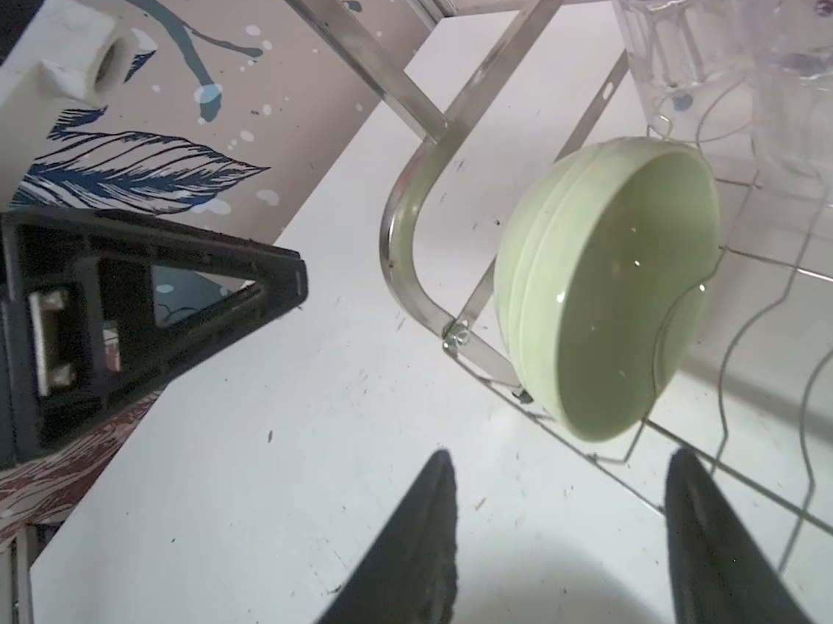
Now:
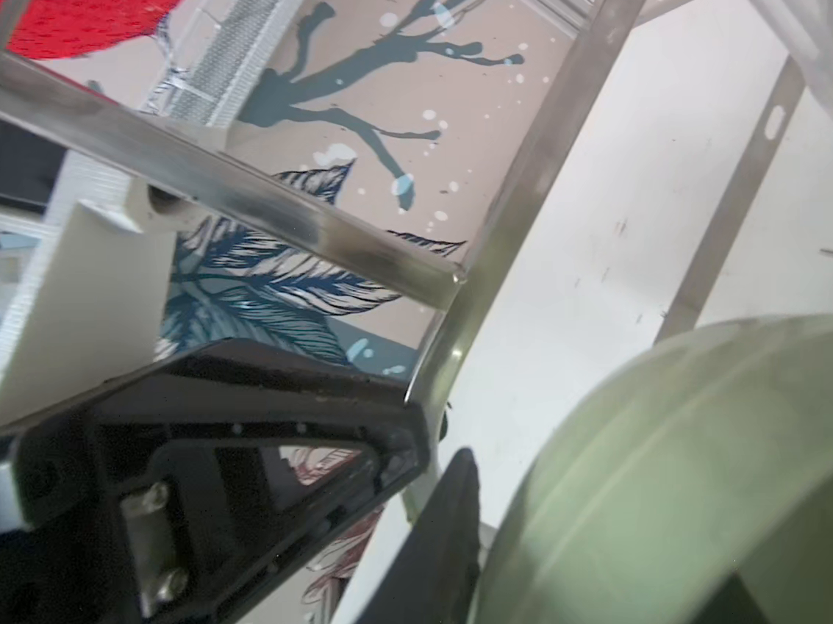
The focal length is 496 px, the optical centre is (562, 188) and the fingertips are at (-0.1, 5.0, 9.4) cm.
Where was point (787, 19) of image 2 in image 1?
[637, 31]
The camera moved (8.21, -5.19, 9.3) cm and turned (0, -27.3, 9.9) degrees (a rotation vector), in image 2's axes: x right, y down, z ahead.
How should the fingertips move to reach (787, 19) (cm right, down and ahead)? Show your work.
In image 1: (637, 31)
Lens distortion: small
Without the rotation = (637, 31) rotated by (0, 27.3, -9.9) degrees = (881, -37)
Parallax in x = 881 - 787 = 94 px
Pixels from centre = 881 - 562 = 319 px
Depth = (focal length × move right - pixels from centre × move ahead) / parallax = (496 × 8.21 - 319 × 9.3) / 94 = (4072.16 - 2966.7) / 94 = 1105.46 / 94 = 11.8 cm
Right of the camera ≈ 5.3 cm
Down from the camera ≈ -3.8 cm
From the fingertips = (right, down, depth) - fingertips = (5.3, -3.8, 11.8) - (-0.1, 5.0, 9.4) = (5.4, -8.8, 2.4) cm
Is that point where the fingertips would close? no
